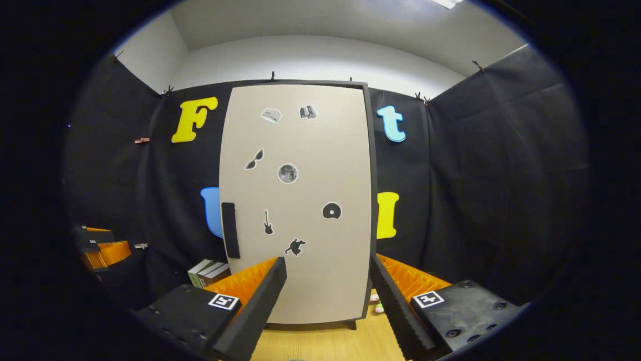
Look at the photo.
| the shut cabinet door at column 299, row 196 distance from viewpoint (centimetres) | 40.2 |
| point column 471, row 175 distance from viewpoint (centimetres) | 71.2 |
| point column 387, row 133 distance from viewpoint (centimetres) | 99.9 |
